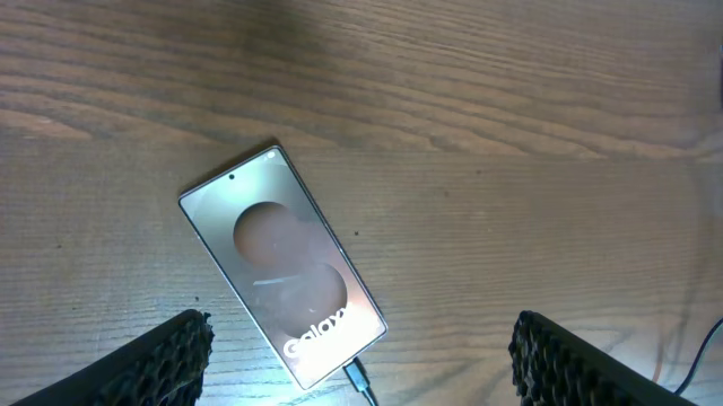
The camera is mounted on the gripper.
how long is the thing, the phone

~16.5 centimeters

